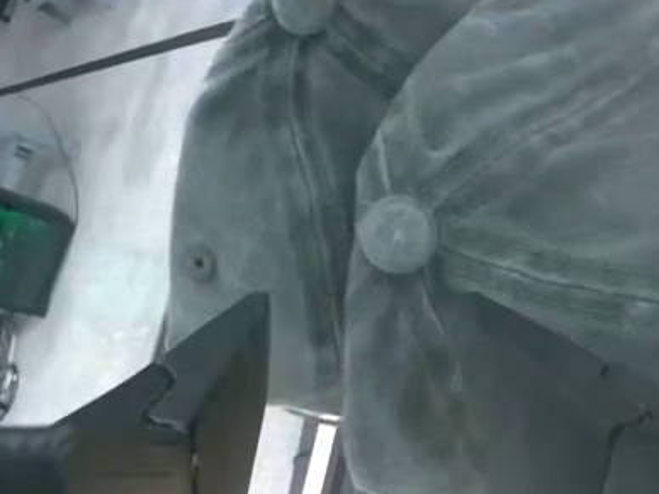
The separation between the fingertips and the fabric near (547, 145) measures 56 mm.
